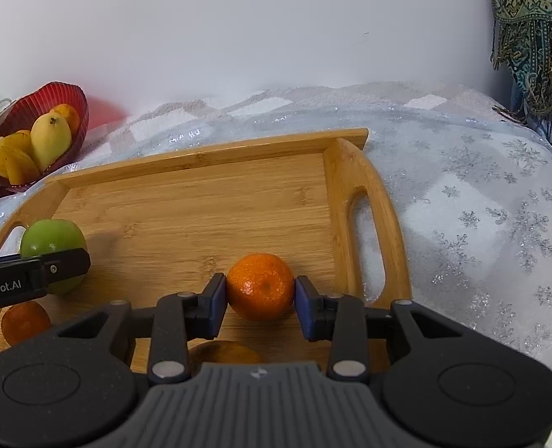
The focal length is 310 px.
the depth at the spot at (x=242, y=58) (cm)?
45.8
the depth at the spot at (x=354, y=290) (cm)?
16.8
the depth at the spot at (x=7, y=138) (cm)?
30.0
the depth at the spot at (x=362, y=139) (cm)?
26.0
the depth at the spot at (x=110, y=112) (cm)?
52.6
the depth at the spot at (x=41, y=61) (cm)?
42.5
